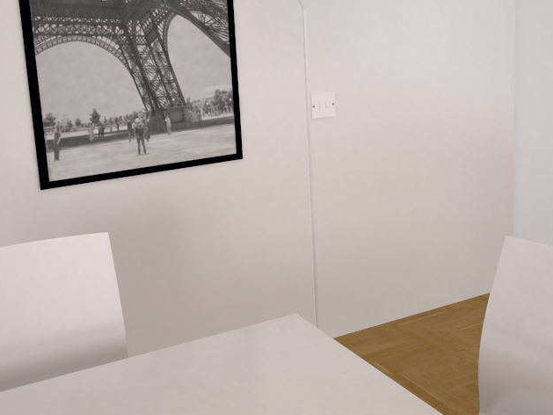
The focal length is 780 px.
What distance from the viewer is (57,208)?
9.28 ft

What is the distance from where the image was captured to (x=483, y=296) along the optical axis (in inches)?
153

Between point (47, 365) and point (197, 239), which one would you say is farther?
point (197, 239)

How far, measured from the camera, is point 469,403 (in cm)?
293

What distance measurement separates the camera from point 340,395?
1.60 meters

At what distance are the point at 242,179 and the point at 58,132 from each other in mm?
758

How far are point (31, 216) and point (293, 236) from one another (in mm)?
1078

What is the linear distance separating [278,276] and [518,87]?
65.1 inches

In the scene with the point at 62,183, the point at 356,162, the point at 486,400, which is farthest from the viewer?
the point at 356,162

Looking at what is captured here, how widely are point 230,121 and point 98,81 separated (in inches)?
21.4

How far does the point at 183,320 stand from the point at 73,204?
2.18 ft

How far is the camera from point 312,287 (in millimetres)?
3418

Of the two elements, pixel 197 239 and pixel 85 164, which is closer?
pixel 85 164

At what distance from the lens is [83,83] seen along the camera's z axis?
2.75m

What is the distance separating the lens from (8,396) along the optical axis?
5.49 feet

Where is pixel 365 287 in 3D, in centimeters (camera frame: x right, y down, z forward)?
(40, 36, 355)

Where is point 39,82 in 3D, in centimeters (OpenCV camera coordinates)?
(-82, -43, 268)

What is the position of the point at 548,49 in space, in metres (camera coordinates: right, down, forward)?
(1.42, -0.82, 3.99)

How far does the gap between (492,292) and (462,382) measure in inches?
51.9

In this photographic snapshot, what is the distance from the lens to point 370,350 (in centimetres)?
339

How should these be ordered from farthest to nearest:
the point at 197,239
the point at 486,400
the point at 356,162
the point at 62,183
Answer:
the point at 356,162 → the point at 197,239 → the point at 62,183 → the point at 486,400

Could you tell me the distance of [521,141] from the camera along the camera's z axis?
159 inches

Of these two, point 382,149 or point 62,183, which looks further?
point 382,149
